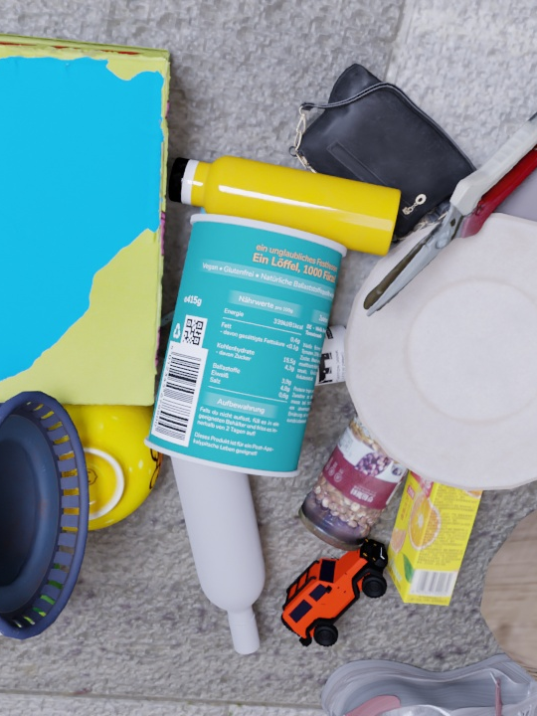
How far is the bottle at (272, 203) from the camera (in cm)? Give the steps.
Edge pixels: (167, 178), (395, 223)
Actual size ≈ 14.8 cm
Size in the image = √((395 − 167)² + (223 − 178)²) = 232 px
Focal length ≈ 910 px
Distance from the camera = focal length × actual size / size in the image = 910 × 14.8 / 232 = 58.1 cm
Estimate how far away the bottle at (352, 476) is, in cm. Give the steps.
Edge pixels: (377, 443), (321, 540)
Actual size ≈ 8.4 cm
Size in the image = √((377 − 321)² + (540 − 443)²) = 112 px
Distance from the camera = focal length × actual size / size in the image = 910 × 8.4 / 112 = 68.2 cm
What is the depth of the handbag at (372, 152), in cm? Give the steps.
Edge pixels: (305, 102), (431, 212)
Actual size ≈ 11.0 cm
Size in the image = √((431 − 305)² + (212 − 102)²) = 167 px
Distance from the camera = focal length × actual size / size in the image = 910 × 11.0 / 167 = 59.9 cm
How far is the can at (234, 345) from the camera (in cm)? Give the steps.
Edge pixels: (272, 224), (223, 469)
Actual size ≈ 15.7 cm
Size in the image = √((272 − 223)² + (469 − 224)²) = 250 px
Distance from the camera = focal length × actual size / size in the image = 910 × 15.7 / 250 = 57.1 cm
